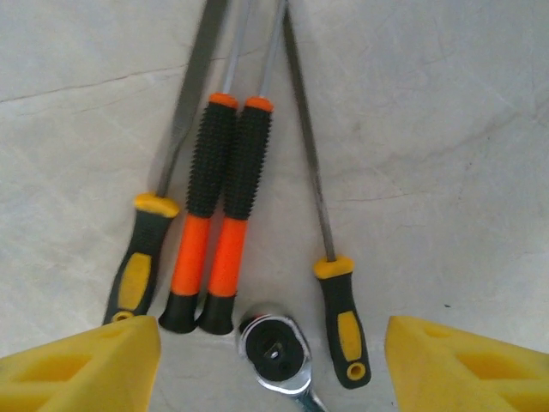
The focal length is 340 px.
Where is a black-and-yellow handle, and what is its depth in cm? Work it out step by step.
Pixel: (344, 326)
Opposite edges: (326, 325), (359, 320)
Size in pixels = sqrt((359 - 326)**2 + (325 - 320)**2) = 33 px
Actual size ~ 1.4 cm
Depth = focal length * actual size / size in pixels = 340 * 1.4 / 33 = 14.4 cm
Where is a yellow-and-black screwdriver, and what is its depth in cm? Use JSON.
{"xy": [134, 283], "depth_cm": 12.8}
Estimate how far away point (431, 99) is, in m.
0.143
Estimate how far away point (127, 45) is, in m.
0.123
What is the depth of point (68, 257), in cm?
13.6
